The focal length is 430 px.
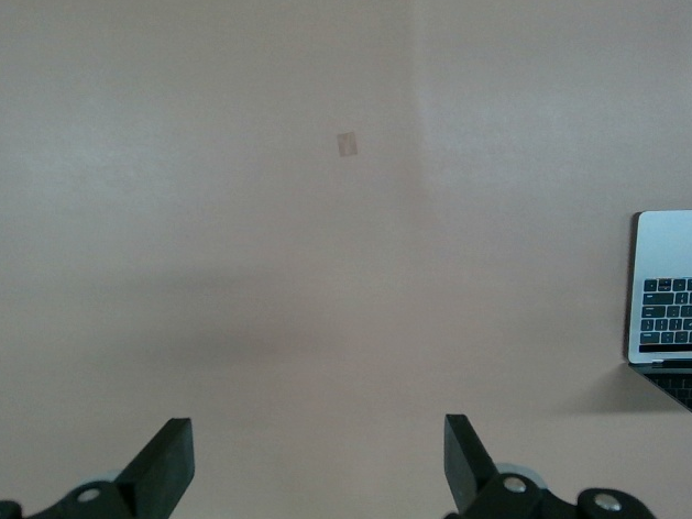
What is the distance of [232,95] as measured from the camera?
554 millimetres

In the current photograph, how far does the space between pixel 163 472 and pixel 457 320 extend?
50.7cm

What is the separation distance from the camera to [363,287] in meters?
0.585

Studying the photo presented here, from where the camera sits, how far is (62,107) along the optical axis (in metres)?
0.564

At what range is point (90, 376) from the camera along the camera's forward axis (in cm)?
62.1

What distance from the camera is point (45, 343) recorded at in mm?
616

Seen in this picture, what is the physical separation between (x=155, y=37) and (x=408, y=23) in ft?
1.062

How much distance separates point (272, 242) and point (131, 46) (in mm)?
309

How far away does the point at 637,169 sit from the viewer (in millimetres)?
548

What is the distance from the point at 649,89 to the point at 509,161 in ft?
0.627

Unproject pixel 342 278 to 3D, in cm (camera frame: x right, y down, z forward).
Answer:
(-0.4, 2.6, 58.5)

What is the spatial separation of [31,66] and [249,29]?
292 millimetres

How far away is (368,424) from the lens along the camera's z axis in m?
0.616

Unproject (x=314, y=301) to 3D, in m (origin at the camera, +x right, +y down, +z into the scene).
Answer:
(-0.044, 0.059, 0.591)

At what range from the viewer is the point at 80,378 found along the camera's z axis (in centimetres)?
62.2

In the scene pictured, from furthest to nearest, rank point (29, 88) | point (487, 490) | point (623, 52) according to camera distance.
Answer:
point (29, 88) → point (623, 52) → point (487, 490)

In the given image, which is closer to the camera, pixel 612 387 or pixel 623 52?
pixel 623 52

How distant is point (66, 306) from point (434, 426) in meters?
0.555

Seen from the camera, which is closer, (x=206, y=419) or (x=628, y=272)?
(x=628, y=272)

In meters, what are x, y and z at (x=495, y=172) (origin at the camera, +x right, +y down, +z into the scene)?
(0.195, -0.114, 0.556)

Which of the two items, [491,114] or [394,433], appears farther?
[394,433]

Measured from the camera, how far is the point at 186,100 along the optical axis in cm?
55.7

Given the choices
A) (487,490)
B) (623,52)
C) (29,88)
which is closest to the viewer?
(487,490)
